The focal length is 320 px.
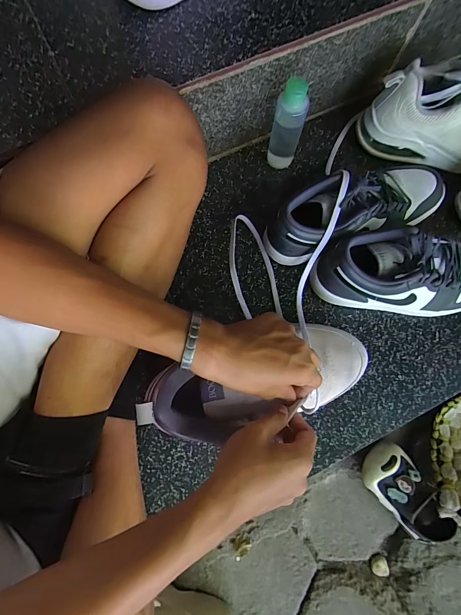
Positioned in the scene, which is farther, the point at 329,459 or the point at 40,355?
the point at 329,459

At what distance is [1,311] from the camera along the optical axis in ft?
0.90

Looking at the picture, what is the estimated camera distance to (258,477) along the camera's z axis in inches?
11.05

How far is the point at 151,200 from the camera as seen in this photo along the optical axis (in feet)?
1.05

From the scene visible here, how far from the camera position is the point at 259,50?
39.2 cm

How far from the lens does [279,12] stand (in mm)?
402

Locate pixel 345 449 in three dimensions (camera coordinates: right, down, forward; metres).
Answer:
(0.160, 0.197, 0.442)

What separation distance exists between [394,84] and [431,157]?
0.468 feet

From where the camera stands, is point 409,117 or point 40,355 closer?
point 40,355

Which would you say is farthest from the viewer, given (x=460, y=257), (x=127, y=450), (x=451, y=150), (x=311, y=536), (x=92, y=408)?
(x=311, y=536)

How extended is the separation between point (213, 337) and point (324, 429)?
254 millimetres

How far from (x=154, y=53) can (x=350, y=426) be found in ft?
1.79

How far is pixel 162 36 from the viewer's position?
0.39 meters

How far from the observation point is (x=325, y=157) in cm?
54.1

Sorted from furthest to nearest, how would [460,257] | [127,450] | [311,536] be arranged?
1. [311,536]
2. [460,257]
3. [127,450]

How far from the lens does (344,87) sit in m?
0.53

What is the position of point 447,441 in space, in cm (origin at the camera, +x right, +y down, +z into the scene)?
(37.0, 22.8, 54.2)

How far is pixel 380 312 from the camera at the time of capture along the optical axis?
0.48 meters

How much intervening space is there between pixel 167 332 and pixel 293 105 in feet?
1.16

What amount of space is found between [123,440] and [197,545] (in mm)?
169

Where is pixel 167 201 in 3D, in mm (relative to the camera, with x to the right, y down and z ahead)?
(-65, -109, 326)

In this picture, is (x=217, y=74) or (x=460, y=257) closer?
(x=217, y=74)

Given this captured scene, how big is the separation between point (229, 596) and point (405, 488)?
336 millimetres
